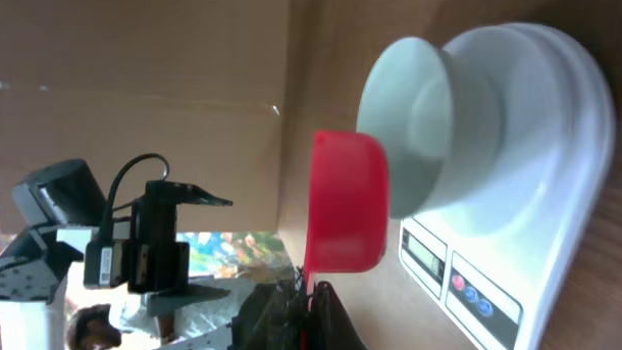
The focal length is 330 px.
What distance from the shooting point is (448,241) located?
0.27 m

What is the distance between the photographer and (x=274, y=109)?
1.01 meters

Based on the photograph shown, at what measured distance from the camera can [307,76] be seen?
2.478ft

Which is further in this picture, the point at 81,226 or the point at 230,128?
the point at 230,128

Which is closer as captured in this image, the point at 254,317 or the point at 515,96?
the point at 515,96

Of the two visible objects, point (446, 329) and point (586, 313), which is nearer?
point (586, 313)

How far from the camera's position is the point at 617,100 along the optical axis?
17.2cm

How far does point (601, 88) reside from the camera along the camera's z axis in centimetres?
16.5

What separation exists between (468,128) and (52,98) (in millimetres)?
1049

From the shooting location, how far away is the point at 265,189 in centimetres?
108.3

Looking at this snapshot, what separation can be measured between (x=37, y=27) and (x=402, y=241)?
101.5cm

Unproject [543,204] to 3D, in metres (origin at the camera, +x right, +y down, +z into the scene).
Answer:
(0.126, 0.016, 0.177)

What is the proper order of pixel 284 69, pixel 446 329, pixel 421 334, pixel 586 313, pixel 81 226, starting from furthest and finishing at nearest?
pixel 284 69 → pixel 81 226 → pixel 421 334 → pixel 446 329 → pixel 586 313

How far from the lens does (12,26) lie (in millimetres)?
810

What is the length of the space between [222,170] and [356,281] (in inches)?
26.23

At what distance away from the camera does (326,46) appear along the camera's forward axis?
622 mm

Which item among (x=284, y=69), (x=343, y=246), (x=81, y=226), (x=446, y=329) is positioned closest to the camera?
(x=343, y=246)

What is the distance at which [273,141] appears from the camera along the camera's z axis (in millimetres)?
1040

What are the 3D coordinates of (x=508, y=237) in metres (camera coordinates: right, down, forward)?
(0.121, 0.038, 0.202)

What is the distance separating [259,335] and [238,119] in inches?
38.44

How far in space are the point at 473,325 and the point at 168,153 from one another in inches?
36.70

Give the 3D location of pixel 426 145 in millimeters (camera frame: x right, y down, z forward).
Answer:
(90, -23, 258)

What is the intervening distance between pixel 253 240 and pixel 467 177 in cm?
269.4
